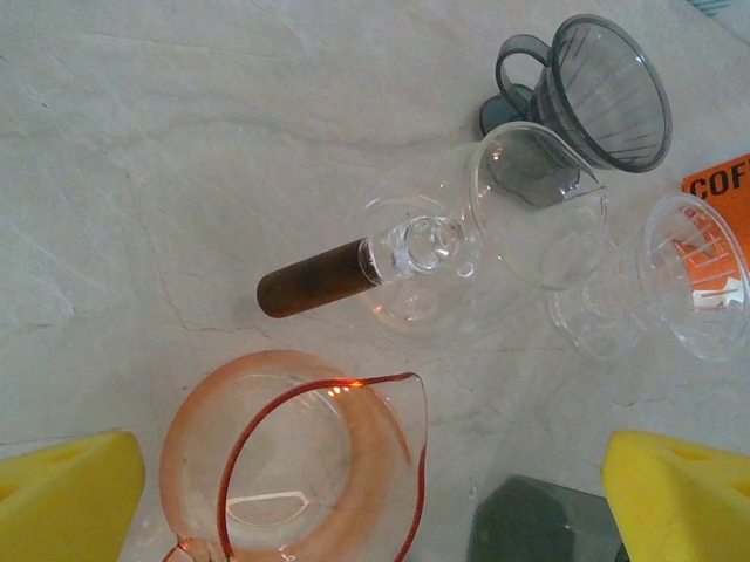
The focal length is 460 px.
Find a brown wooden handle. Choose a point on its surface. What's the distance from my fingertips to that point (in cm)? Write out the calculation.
Where the fingertips would meet: at (372, 456), depth ≈ 9.3 cm
Brown wooden handle: at (332, 275), depth ≈ 18.4 cm
Forward = object depth - fingertip depth = 18.4 - 9.3 = 9.1 cm
Right of the fingertips ≈ -1.5 cm
Down from the fingertips ≈ -3.8 cm
Straight-line distance = √(forward² + right² + down²) = √(9.1² + (-1.5)² + (-3.8)²) = 10.0 cm
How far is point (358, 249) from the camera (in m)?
0.178
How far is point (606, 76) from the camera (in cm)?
31.6
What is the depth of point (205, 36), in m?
0.261
